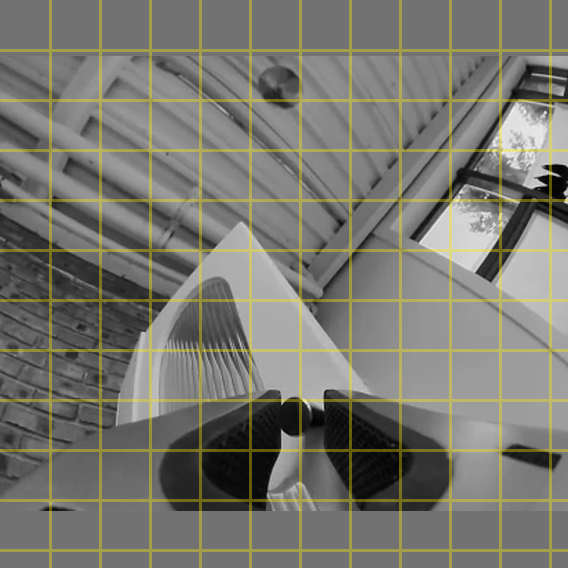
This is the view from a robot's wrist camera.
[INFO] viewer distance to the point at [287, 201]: 1.38 m
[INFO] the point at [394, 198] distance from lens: 1.42 m
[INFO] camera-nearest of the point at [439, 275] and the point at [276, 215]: the point at [439, 275]
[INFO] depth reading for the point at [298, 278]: 1.22 m
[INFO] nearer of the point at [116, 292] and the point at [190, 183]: the point at [116, 292]
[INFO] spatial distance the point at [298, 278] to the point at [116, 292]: 0.93 m
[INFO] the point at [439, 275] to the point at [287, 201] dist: 1.08 m
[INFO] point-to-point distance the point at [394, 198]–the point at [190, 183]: 1.43 m
